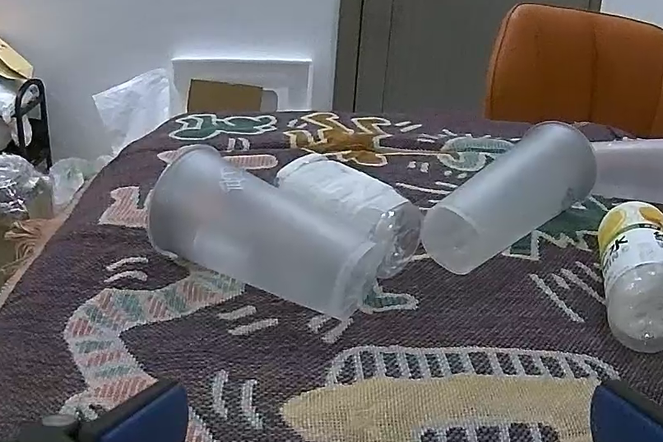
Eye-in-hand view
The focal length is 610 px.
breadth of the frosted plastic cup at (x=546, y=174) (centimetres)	6.3
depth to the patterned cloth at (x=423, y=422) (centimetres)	31.6
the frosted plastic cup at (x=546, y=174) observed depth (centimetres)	49.9
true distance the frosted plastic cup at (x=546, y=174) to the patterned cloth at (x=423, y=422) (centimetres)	26.3
